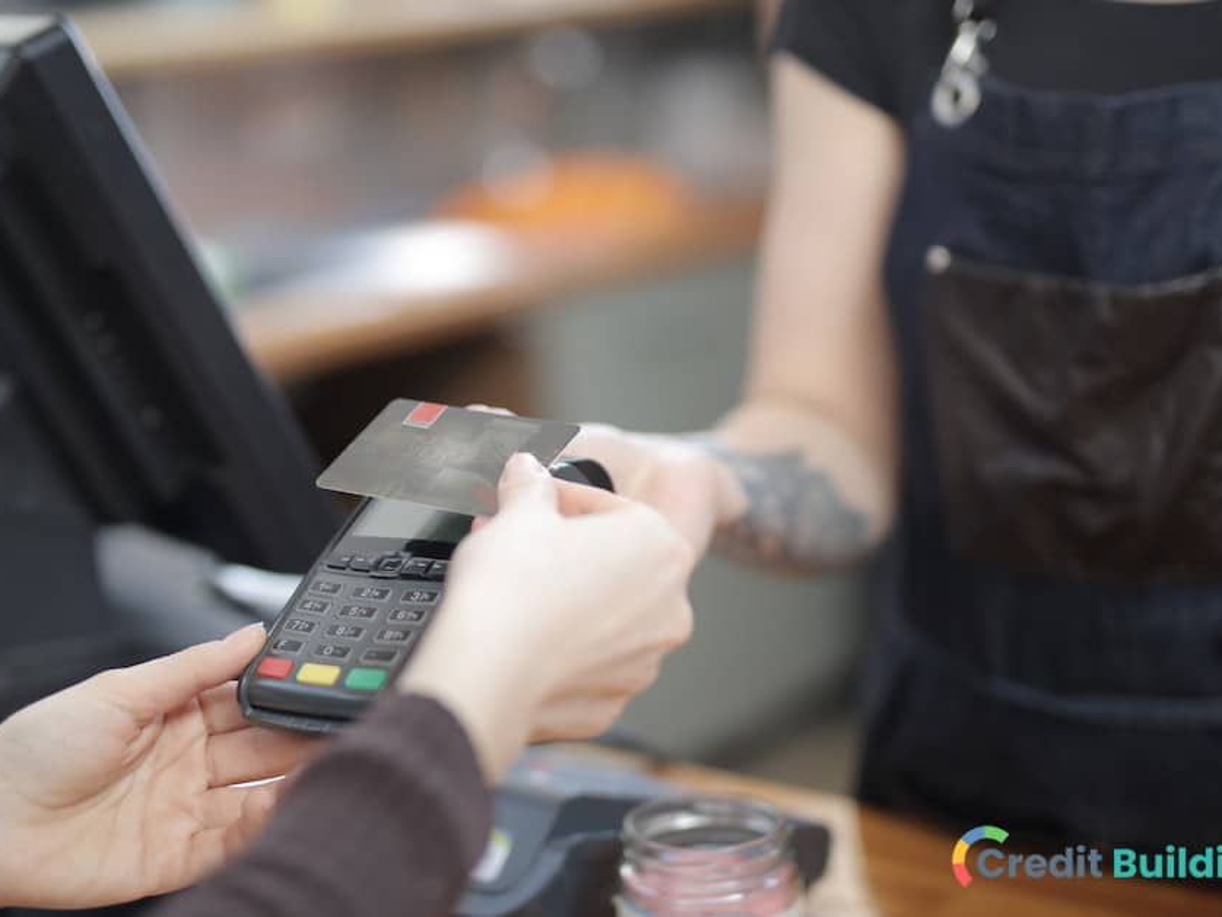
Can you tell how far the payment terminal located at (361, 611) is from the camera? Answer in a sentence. In this image, the depth of the payment terminal located at (361, 611) is roughly 89.6 centimeters.
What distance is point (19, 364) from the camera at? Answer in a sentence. The z-distance from the camera to point (19, 364) is 114.9 centimeters.
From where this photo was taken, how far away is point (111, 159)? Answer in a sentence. Point (111, 159) has a depth from the camera of 103.9 centimeters.
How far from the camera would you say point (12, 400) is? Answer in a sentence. Point (12, 400) sits 116.7 centimeters from the camera.
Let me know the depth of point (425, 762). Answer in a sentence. From the lens, point (425, 762) is about 78.8 centimeters away.
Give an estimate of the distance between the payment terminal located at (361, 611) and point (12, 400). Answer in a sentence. The real-world distance between the payment terminal located at (361, 611) and point (12, 400) is approximately 33.4 centimeters.
